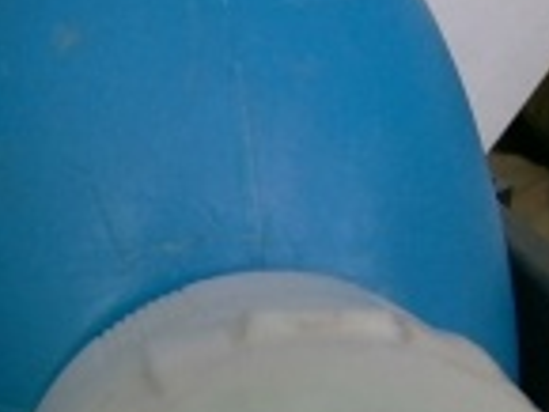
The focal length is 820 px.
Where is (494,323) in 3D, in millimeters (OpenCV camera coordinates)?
(22, 12, 93)

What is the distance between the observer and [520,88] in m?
0.467

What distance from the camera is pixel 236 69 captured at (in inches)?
3.31

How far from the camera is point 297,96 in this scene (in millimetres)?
86

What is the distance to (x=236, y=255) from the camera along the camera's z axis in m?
0.078

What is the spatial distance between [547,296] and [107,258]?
4.9 cm

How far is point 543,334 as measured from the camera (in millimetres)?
97

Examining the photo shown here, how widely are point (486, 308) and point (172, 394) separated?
0.045 meters

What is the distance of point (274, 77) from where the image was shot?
85mm

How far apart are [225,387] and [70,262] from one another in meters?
0.024

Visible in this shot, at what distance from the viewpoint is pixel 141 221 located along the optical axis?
77 mm

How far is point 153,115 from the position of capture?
0.264 feet

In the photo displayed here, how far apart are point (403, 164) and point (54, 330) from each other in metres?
0.040

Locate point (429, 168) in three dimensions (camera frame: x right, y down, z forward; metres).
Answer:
(0.016, -0.004, 0.092)

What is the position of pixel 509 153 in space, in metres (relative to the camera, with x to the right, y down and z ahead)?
(0.177, -0.042, 0.691)

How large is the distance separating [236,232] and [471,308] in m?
0.028

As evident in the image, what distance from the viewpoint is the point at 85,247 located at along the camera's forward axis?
0.250ft

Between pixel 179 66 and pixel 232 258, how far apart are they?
2.1 cm
